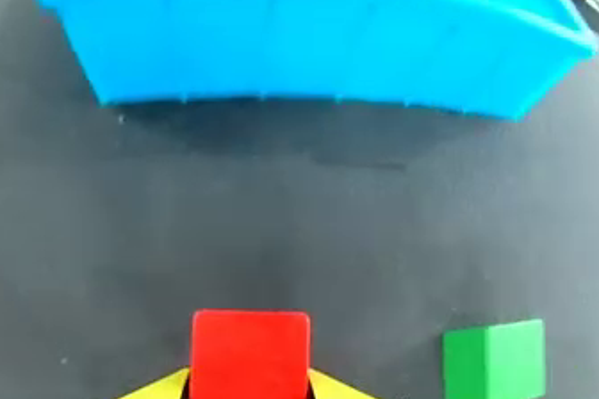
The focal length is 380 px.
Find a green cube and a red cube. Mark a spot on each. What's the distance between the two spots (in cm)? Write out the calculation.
Green cube: pixel (491, 364), depth ≈ 10.1 cm
Red cube: pixel (250, 355), depth ≈ 9.3 cm
Difference across the image ≈ 8.1 cm
Depth difference = 10.1 − 9.3 = 0.8 cm
Straight-line distance = √(difference across the image² + depth difference²) = √(8.1² + 0.8²) = 8.1 cm
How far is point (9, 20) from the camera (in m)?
0.179
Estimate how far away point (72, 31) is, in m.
0.111
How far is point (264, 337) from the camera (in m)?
0.094
